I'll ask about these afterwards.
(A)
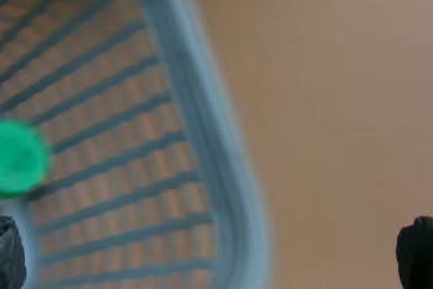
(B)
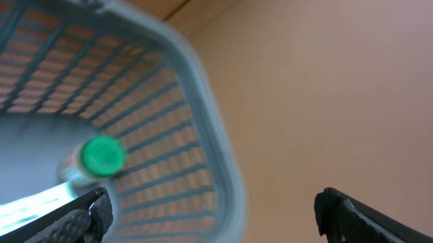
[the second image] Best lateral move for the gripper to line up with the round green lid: left.
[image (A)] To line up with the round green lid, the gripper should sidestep left.
